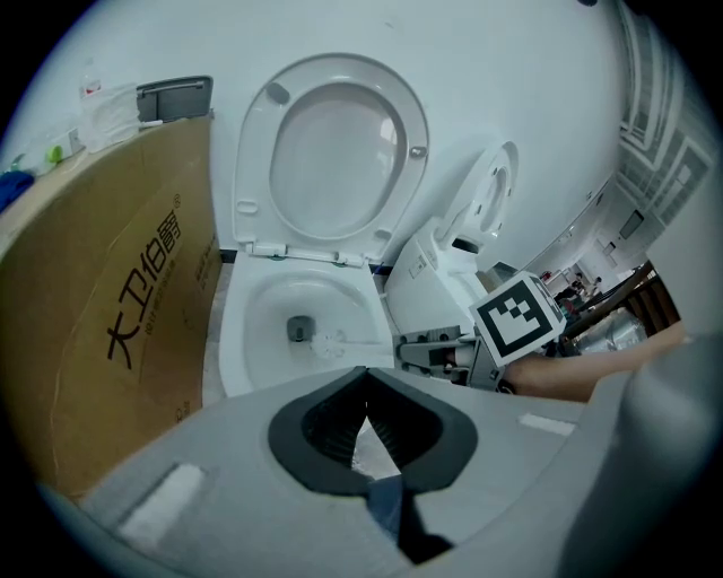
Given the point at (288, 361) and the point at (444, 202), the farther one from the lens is the point at (444, 202).
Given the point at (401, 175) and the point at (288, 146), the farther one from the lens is the point at (401, 175).
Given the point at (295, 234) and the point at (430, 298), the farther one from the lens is the point at (430, 298).
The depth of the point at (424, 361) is 200 mm.
